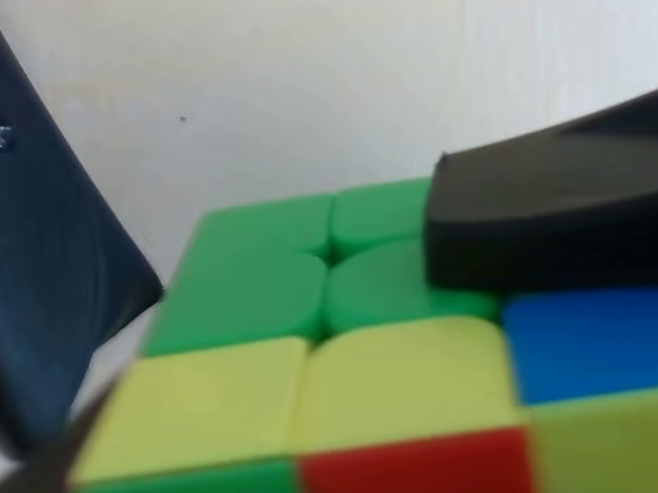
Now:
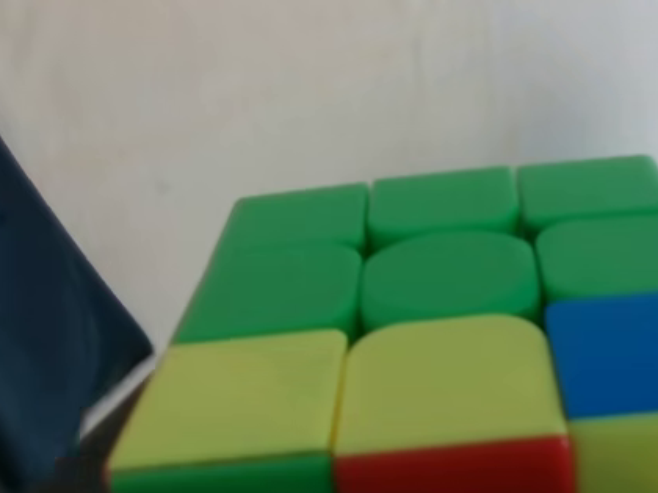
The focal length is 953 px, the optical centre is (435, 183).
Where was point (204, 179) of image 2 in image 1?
[227, 117]
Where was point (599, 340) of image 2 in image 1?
on the gripper
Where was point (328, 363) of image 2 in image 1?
moved
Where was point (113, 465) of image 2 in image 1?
on the gripper
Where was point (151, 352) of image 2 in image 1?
[161, 296]
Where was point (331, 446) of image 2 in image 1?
moved
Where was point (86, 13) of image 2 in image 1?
out of view
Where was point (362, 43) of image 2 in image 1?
out of view
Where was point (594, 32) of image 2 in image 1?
out of view
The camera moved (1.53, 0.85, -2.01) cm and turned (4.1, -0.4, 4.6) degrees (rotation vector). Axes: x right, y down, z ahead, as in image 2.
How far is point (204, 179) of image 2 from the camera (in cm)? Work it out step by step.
In image 1: (227, 117)
Lens distortion: small
Without the rotation = (227, 117) rotated by (-4.1, 0.4, -4.6) degrees = (232, 202)
Shift in x = 232 - 204 = 28 px
Pixels from centre = 232 - 435 = -203 px
Depth = (focal length * move right - pixels from centre * move ahead) / shift = (953 * 1.53 - (-203) * (-2.01)) / 28 = (1458.09 - 408.03) / 28 = 1050.06 / 28 = 37.5 cm
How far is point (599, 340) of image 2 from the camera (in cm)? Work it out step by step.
In image 1: it moves with the camera, so can't triangulate
Depth by eye: about 8.4 cm
